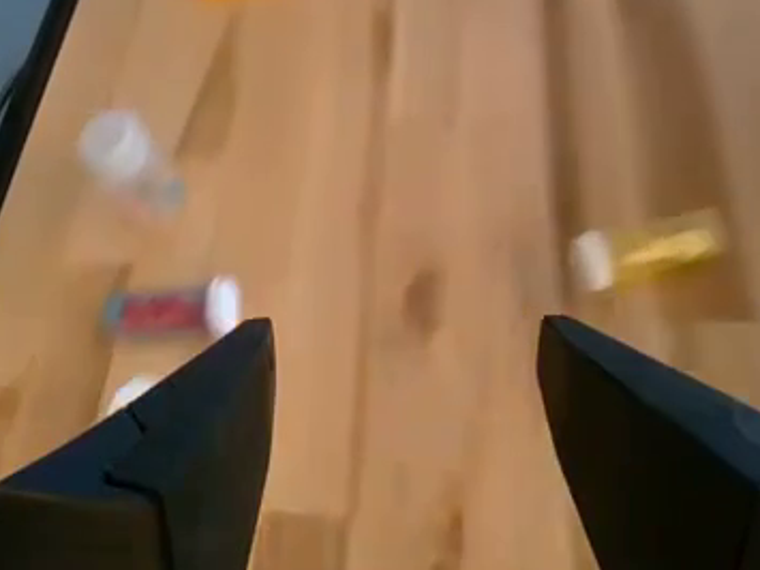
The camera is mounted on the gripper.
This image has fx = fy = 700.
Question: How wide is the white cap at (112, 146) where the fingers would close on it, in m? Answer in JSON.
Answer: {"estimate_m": 0.036}

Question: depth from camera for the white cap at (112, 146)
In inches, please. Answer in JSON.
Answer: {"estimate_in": 13.2}

